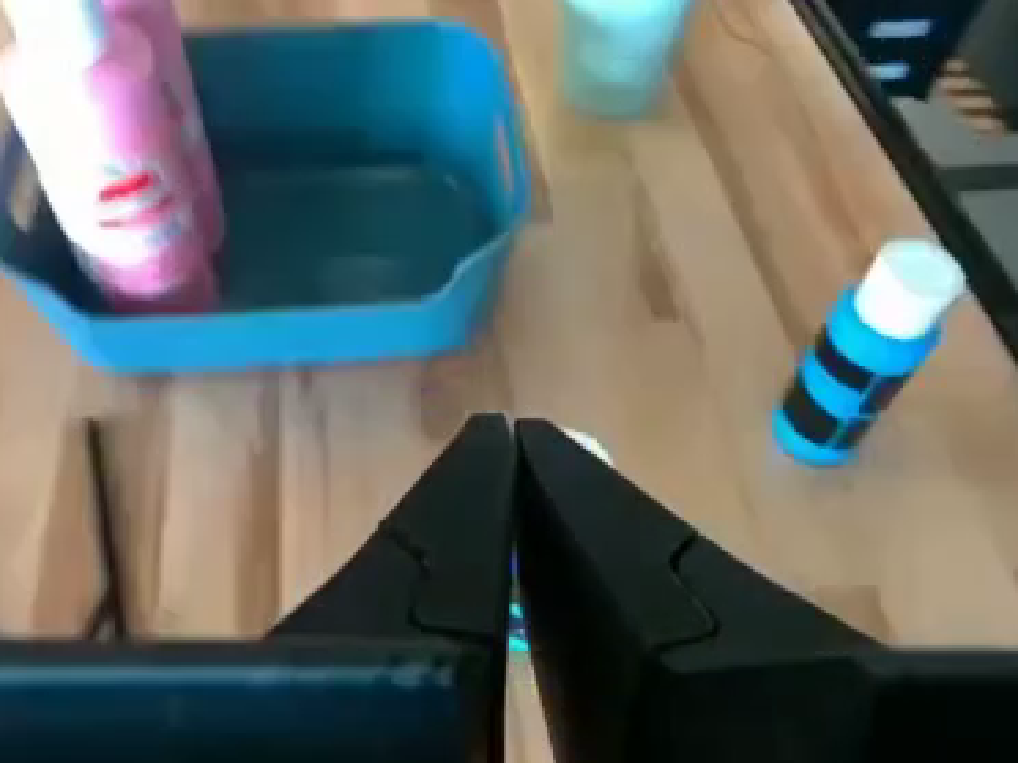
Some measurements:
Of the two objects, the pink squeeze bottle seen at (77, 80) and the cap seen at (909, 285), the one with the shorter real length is the cap.
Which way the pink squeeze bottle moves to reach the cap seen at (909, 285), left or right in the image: right.
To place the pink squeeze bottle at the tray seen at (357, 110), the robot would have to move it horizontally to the right in the image.
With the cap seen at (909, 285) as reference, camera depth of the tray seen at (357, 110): farther.
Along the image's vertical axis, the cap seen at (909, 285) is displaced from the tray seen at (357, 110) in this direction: down.
